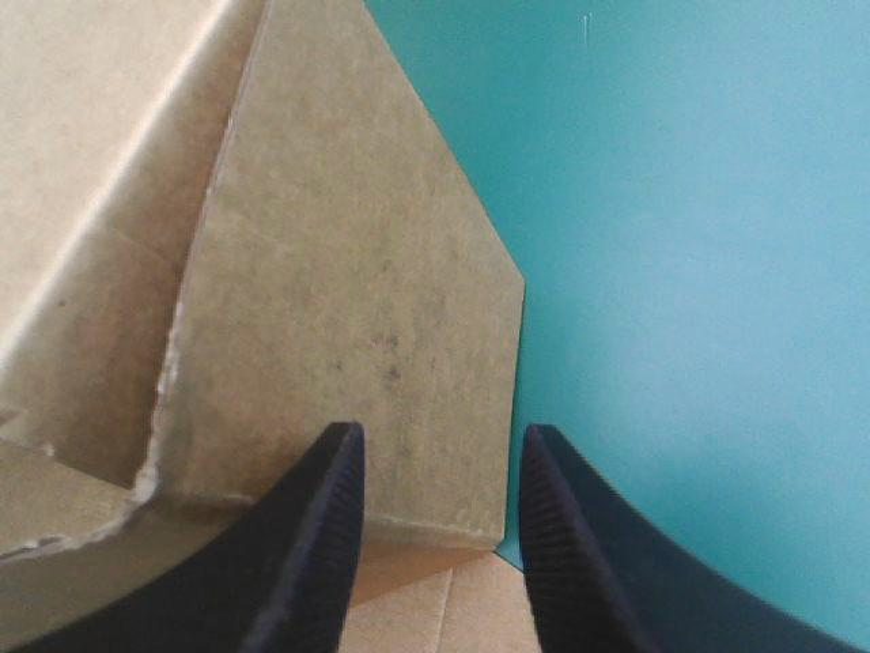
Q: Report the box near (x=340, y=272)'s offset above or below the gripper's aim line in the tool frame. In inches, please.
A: Shift 1.2 in up.
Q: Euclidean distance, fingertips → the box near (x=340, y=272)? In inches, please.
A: Around 1.7 in, I'd say.
